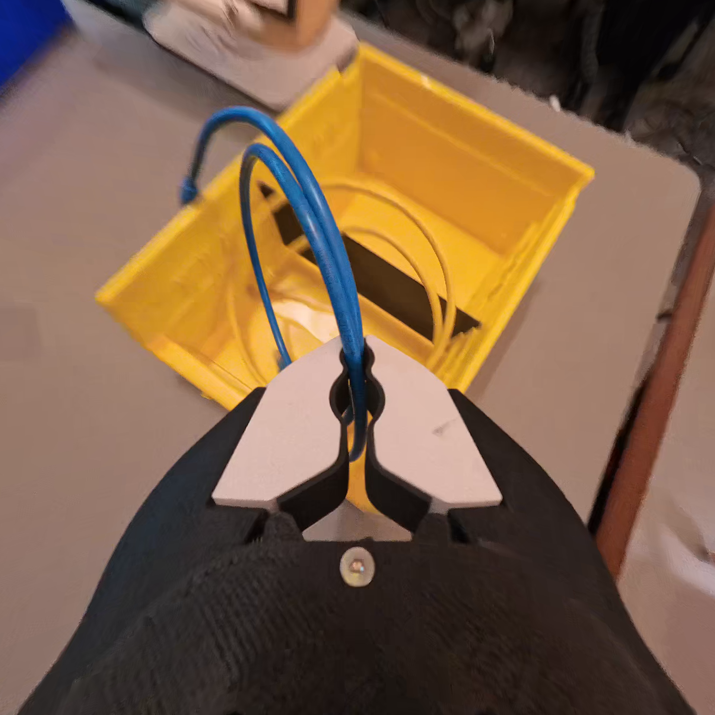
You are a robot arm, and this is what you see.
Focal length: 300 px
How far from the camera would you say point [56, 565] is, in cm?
23.1 centimeters
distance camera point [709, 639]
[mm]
229 millimeters
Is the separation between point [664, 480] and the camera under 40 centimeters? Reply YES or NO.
YES
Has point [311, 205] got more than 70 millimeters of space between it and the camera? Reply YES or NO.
YES
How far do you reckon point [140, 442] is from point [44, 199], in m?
0.279 meters
